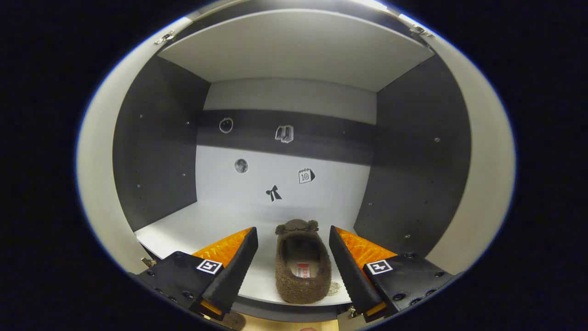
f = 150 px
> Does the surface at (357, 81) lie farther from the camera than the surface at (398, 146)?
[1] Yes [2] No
1
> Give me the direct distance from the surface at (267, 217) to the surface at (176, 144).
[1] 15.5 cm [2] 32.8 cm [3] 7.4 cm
2
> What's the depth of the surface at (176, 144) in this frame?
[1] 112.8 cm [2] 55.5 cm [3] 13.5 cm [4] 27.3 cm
4
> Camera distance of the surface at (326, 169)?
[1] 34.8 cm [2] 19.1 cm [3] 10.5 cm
1
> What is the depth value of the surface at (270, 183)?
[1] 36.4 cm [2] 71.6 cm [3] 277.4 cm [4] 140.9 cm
1
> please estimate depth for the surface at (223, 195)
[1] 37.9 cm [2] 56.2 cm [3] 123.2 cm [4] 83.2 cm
1
